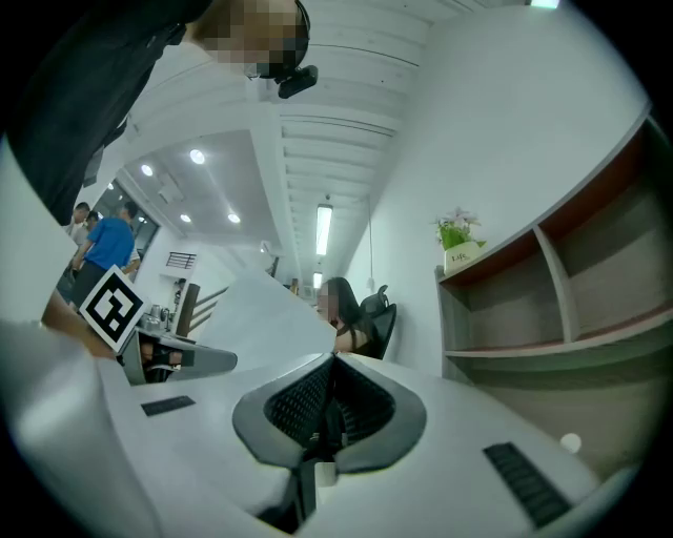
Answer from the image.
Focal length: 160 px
- closest to cam between the spot at (320,219) and the spot at (345,248)?
- the spot at (320,219)
- From this vantage point, how far off is the spot at (231,150)? A rough figure will do. Don't use digits.
- one hundred eighty-six centimetres
- What's the camera depth reading for the spot at (452,316)? A rough figure will do. Don't use digits.
- forty-one centimetres
- Please tell me the depth of the spot at (219,174) as seen from the camera. A rough figure will do. Don't use digits.
- two hundred twenty-two centimetres
- need distance the spot at (452,316) to the spot at (219,174)
A rough figure will do. Don't use digits.
- three hundred fifty-five centimetres
- The spot at (393,250) or the spot at (408,324): which one is farther away from the camera?
- the spot at (393,250)
- need distance the spot at (231,150) to the spot at (345,248)
A rough figure will do. Don't use digits.
- two hundred seventy-two centimetres
